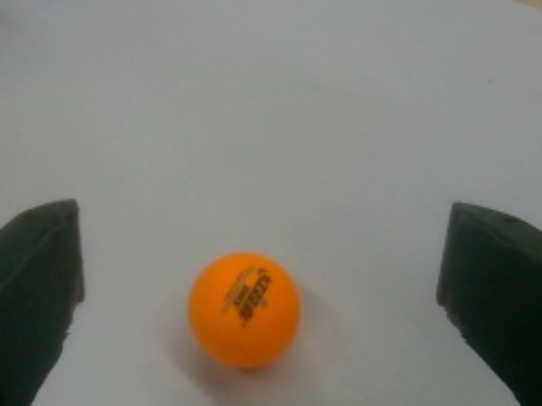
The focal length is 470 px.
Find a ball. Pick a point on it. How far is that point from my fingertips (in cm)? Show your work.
Where the fingertips would meet: at (254, 221), depth ~ 11.2 cm
Ball: at (245, 301), depth ~ 15.3 cm
Forward = object depth - fingertip depth = 15.3 - 11.2 = 4.1 cm
Right of the fingertips ~ 0.0 cm
Down from the fingertips ~ 2.8 cm
Total distance = sqrt(forward**2 + right**2 + down**2) = sqrt(4.1**2 + 0.0**2 + 2.8**2) = 5.0 cm
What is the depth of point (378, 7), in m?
0.359
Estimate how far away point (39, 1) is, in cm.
38.0
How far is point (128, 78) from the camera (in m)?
0.306
